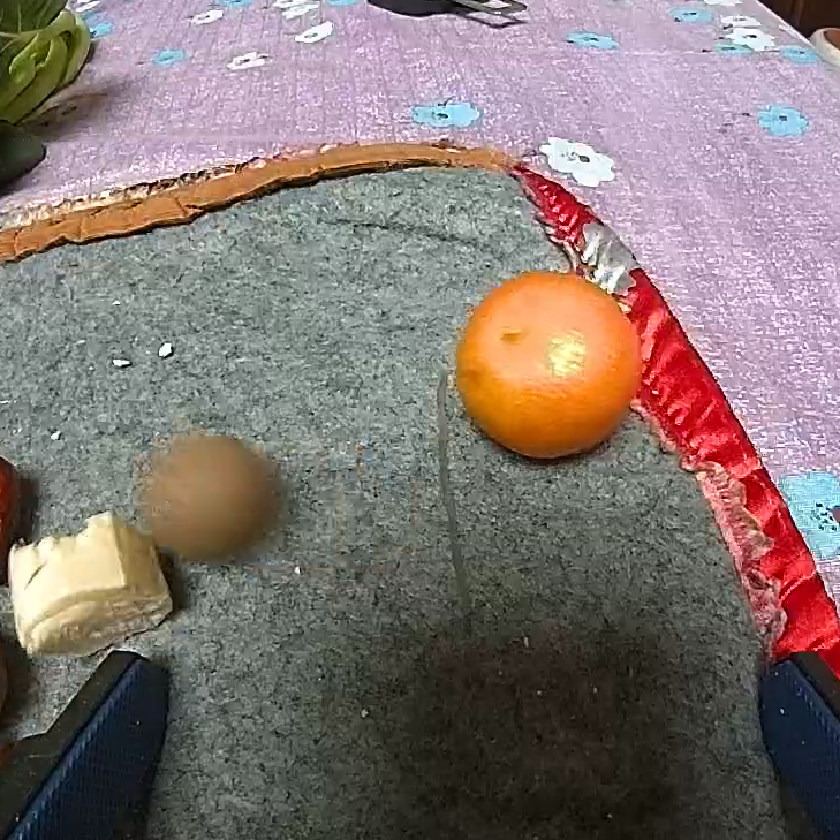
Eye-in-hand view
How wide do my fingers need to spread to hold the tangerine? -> Around 0.033 m
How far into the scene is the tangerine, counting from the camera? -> Around 0.119 m
